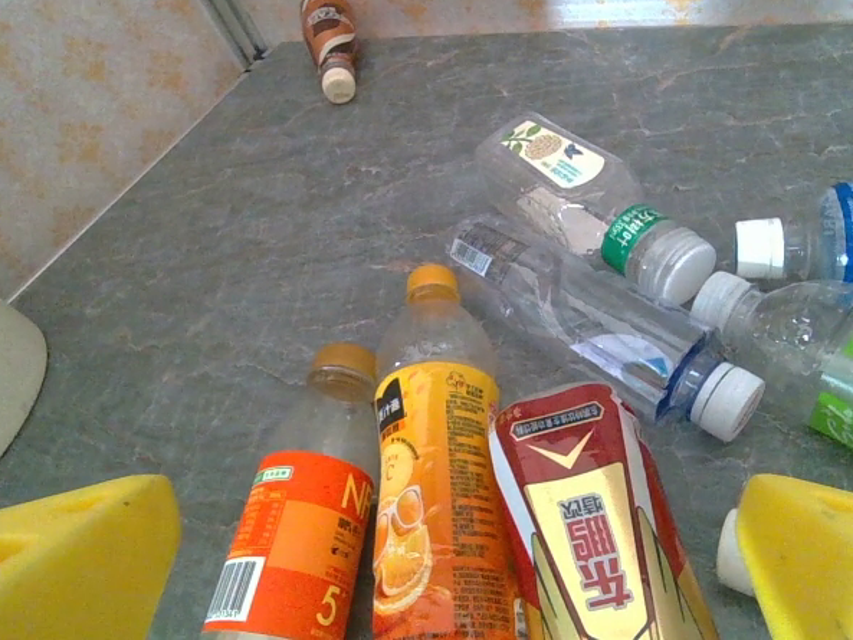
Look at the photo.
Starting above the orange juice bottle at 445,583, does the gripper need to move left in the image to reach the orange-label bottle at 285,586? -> yes
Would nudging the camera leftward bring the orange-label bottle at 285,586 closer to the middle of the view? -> yes
